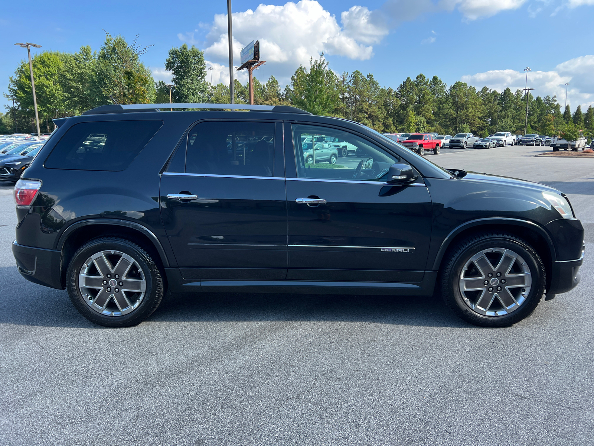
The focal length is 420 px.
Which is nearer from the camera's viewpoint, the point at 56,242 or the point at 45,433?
the point at 45,433

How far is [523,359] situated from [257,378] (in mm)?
1965

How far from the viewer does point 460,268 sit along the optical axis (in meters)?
3.61

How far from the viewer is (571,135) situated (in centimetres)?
4106

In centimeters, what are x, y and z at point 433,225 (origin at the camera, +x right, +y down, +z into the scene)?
(114, 2, 355)

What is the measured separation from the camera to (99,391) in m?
2.76

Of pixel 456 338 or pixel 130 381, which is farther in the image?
pixel 456 338

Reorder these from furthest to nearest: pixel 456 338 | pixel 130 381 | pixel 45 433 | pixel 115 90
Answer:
pixel 115 90 → pixel 456 338 → pixel 130 381 → pixel 45 433

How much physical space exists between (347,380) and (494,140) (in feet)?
208

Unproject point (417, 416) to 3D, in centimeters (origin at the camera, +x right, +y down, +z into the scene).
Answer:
(70, 113, 247)

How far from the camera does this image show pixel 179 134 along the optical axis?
375 centimetres

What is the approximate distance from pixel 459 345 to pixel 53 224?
3.56 meters

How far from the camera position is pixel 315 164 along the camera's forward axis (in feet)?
12.0

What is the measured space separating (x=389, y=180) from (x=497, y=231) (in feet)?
3.42

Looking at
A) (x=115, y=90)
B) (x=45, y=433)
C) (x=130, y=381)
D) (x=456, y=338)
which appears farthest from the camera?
(x=115, y=90)

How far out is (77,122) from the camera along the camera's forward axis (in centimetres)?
386

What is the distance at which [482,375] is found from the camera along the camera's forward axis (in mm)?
2930

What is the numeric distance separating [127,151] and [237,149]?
100cm

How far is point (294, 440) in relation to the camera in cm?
227

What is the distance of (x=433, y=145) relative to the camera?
1697 inches

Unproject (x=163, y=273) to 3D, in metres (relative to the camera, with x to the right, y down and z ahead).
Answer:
(-1.21, 0.46, 3.83)

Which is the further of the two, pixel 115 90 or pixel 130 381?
pixel 115 90

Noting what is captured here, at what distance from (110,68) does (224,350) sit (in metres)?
45.3
